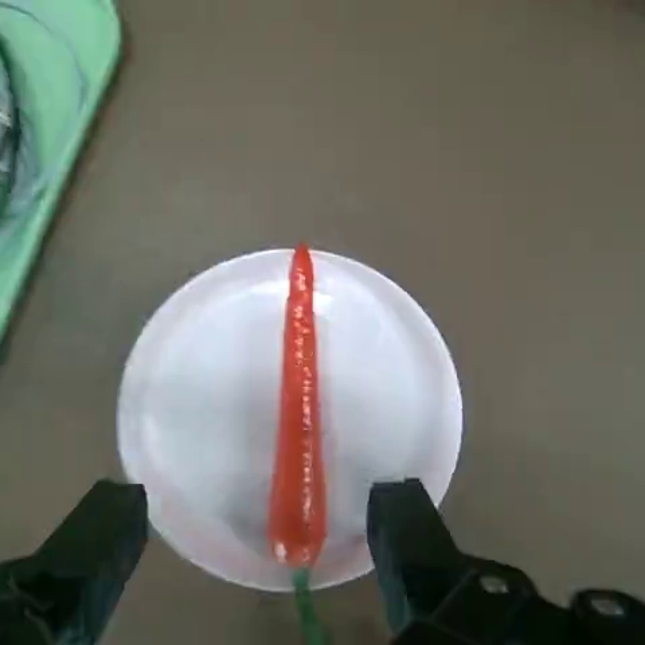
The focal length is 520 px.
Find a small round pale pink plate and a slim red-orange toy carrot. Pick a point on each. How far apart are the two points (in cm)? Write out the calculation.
Small round pale pink plate: pixel (196, 405), depth ≈ 28.7 cm
Slim red-orange toy carrot: pixel (297, 405), depth ≈ 27.3 cm
Gap across the image ≈ 5.6 cm
Depth gap = 28.7 - 27.3 = 1.4 cm
Straight-line distance = √(gap across the image² + depth gap²) = √(5.6² + 1.4²) = 5.8 cm
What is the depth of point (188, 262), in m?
0.294
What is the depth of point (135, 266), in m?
0.293
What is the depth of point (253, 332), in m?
0.289
